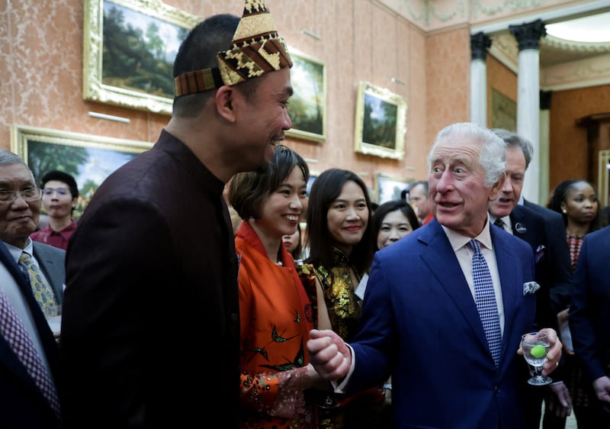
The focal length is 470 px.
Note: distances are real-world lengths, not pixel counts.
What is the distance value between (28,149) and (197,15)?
124 inches

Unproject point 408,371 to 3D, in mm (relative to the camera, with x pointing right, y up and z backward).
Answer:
(413, -626, -1882)

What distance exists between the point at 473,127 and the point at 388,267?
73 centimetres

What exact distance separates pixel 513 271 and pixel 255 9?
1.50 m

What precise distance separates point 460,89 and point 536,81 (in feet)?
5.57

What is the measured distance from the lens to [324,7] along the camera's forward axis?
29.4 ft

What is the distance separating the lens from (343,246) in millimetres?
2941

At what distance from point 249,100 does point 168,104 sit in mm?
5302

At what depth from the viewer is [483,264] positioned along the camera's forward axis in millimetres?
2006

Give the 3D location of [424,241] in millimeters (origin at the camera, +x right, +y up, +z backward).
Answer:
(514, -117, -2029)

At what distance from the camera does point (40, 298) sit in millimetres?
2688

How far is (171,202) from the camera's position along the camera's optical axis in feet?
3.47

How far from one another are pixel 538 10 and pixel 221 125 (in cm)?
1185

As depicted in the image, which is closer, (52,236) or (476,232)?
(476,232)

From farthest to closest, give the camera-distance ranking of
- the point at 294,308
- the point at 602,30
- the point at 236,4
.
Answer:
the point at 602,30 > the point at 236,4 > the point at 294,308

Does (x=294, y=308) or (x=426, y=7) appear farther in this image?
(x=426, y=7)

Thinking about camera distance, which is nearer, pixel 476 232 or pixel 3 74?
pixel 476 232

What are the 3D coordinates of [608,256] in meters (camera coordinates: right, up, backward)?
(1.74, -0.24, -2.71)

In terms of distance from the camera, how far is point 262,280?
2023 mm

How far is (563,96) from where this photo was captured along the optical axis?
15.7 meters

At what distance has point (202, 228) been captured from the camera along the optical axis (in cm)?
115

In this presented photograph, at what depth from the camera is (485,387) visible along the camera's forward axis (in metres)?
1.80

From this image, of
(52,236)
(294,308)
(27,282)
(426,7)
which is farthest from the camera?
(426,7)
